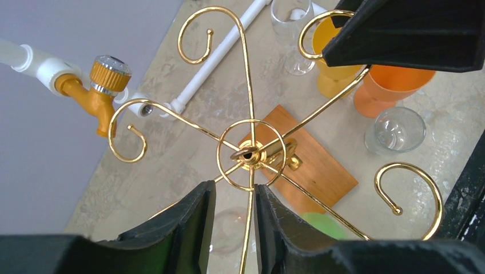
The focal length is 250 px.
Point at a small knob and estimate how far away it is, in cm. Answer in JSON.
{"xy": [110, 74], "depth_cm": 26.0}
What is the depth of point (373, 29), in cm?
13.8
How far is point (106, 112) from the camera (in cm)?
27.6
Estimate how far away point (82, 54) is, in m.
0.49
